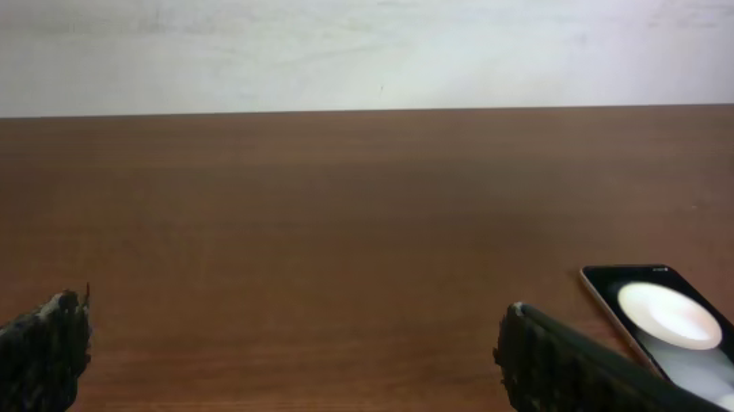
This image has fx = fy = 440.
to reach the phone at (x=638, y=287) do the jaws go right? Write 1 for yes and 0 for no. 1
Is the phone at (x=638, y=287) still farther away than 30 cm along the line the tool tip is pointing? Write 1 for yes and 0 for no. 0
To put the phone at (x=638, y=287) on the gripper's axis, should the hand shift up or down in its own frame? down
